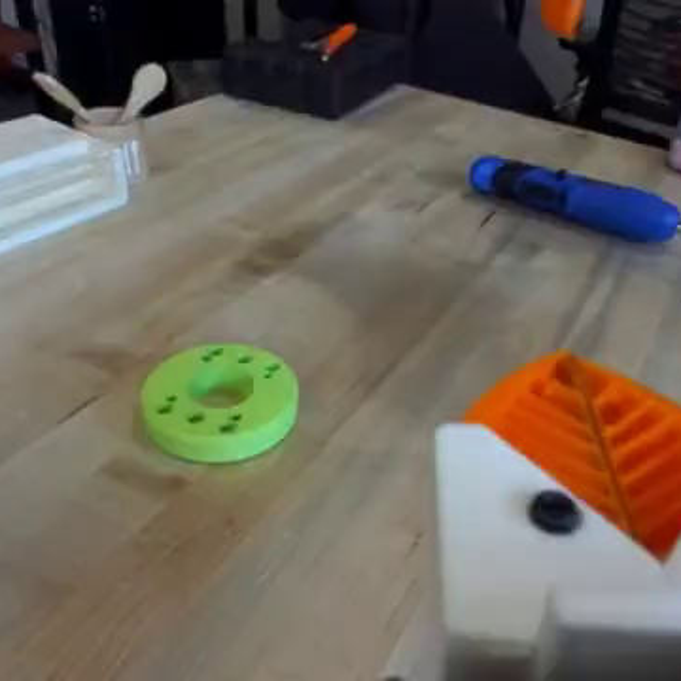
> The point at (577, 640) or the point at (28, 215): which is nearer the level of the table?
the point at (28, 215)
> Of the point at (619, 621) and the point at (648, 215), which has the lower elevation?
the point at (648, 215)
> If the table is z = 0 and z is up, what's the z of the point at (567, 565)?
217 mm
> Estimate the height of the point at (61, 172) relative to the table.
35 mm
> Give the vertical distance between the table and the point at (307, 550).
0 mm
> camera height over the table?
284 mm
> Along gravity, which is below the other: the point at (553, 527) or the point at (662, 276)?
the point at (662, 276)
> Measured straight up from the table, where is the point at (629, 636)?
226 mm
